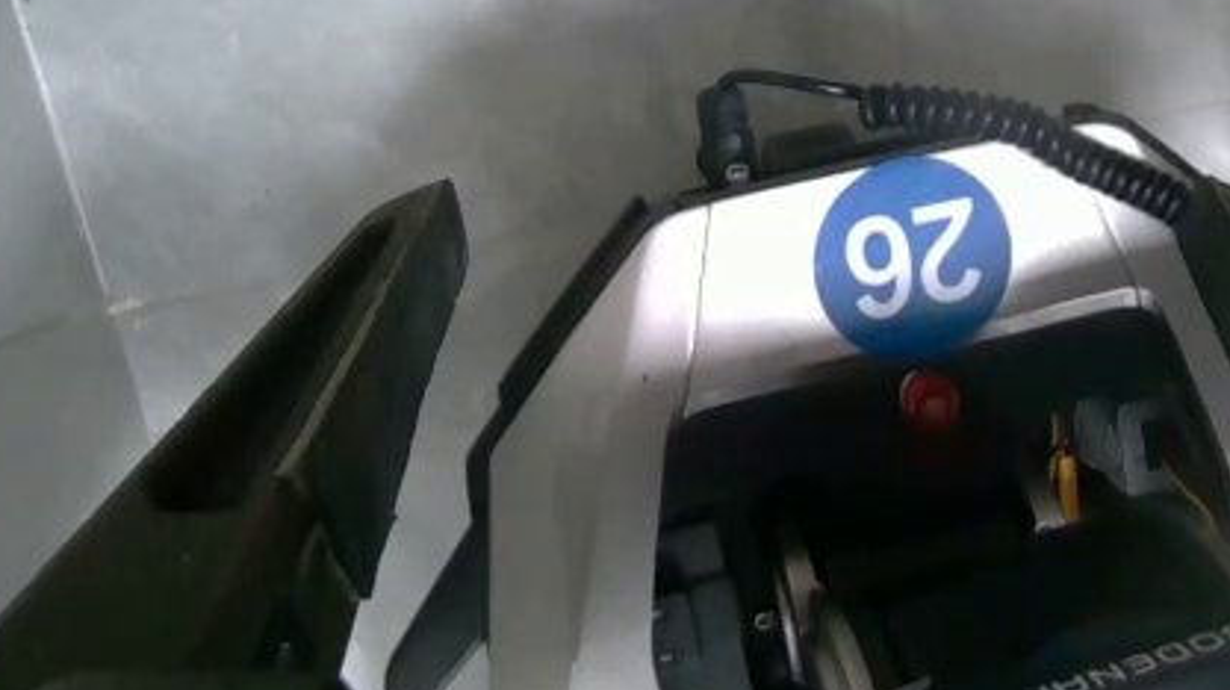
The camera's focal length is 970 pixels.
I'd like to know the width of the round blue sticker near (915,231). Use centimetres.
9.7 cm
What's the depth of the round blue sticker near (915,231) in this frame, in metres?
0.456 m
